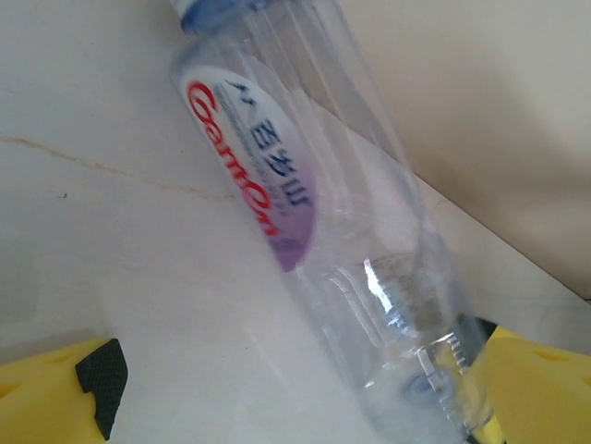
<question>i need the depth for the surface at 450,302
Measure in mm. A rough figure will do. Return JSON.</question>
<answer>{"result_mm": 222}</answer>
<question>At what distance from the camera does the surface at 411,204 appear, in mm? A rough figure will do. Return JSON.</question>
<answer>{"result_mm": 206}</answer>
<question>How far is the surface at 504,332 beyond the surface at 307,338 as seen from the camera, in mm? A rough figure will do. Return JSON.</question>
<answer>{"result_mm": 27}</answer>
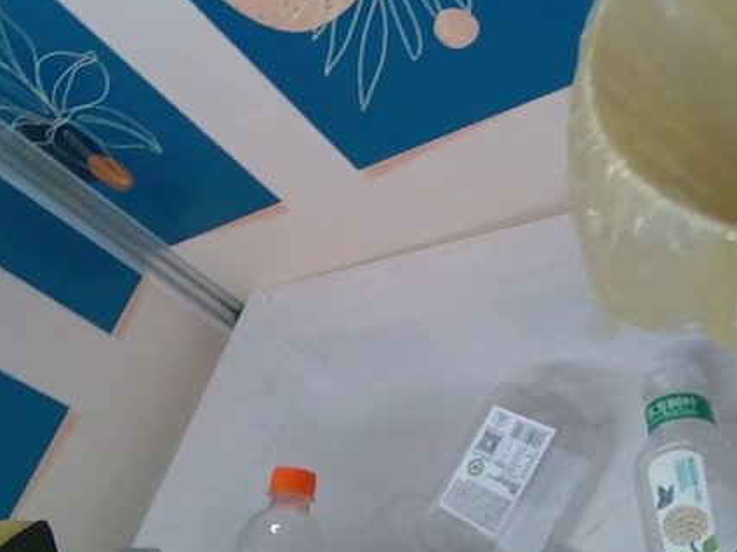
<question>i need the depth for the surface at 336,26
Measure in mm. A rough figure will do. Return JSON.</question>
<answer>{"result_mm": 574}</answer>
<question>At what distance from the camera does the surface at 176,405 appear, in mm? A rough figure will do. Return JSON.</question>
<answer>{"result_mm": 961}</answer>
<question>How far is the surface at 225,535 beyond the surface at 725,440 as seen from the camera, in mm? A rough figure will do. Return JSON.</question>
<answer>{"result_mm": 318}</answer>
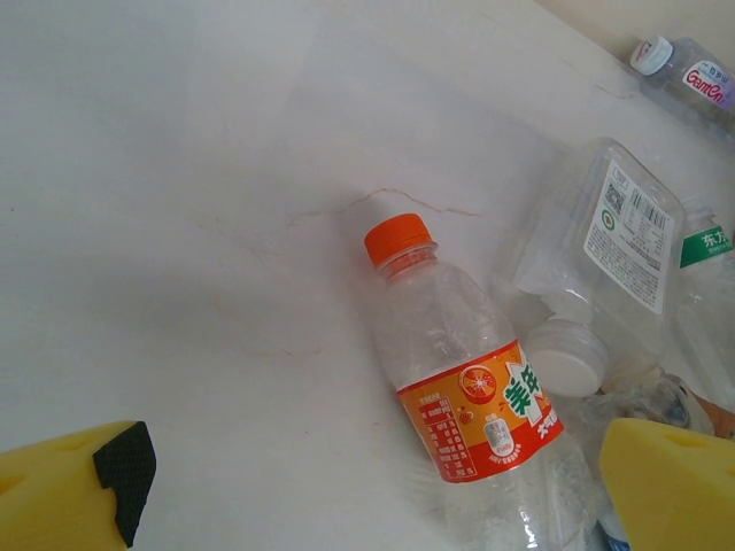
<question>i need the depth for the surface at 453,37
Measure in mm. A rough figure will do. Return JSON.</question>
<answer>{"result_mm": 345}</answer>
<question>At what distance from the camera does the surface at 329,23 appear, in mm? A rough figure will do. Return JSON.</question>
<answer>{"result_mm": 289}</answer>
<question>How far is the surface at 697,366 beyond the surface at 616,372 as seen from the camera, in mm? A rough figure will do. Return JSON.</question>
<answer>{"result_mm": 83}</answer>
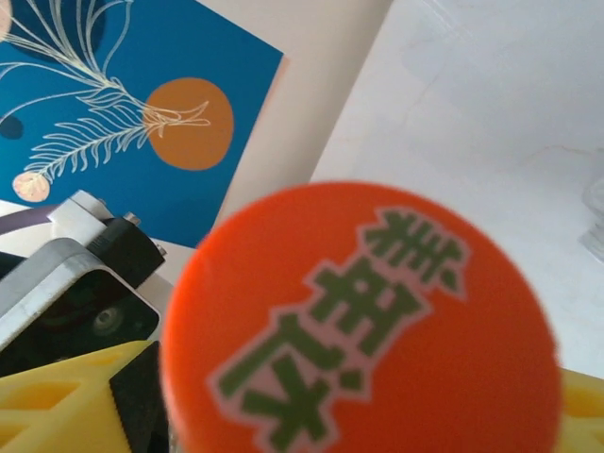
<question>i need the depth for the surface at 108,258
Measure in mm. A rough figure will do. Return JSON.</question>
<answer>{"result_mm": 115}</answer>
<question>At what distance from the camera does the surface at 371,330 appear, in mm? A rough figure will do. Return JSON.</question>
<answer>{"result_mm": 52}</answer>
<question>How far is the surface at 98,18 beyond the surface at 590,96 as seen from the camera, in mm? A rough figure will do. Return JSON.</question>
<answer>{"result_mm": 198}</answer>
